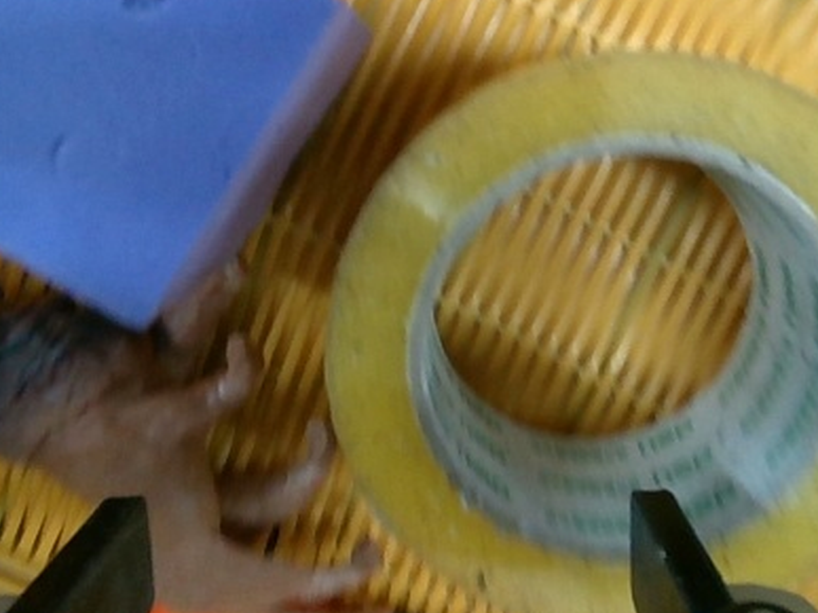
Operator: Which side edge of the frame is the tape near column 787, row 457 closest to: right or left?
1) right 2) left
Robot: 1)
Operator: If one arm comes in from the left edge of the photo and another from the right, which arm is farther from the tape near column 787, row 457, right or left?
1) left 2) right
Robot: 1)
